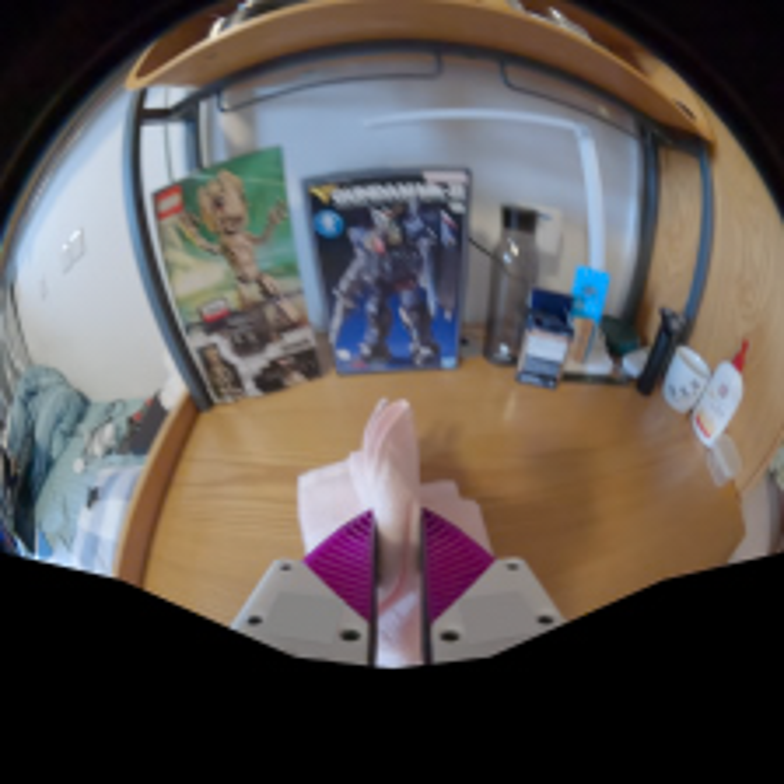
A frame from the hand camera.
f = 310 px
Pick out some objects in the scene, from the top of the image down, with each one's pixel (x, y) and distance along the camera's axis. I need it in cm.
- black cylindrical object: [516, 218]; 34.3 cm
- dark transparent water bottle: [516, 260]; 37.4 cm
- blue tag: [589, 288]; 36.3 cm
- small dark blue box: [547, 334]; 38.3 cm

